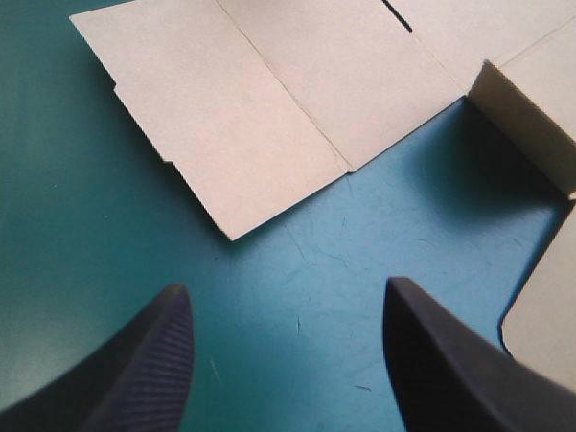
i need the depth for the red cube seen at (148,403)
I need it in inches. I don't see the red cube anywhere in the frame.
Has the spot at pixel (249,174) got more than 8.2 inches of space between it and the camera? Yep
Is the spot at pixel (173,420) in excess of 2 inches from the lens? Yep
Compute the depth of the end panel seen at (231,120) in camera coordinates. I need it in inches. 11.8 inches
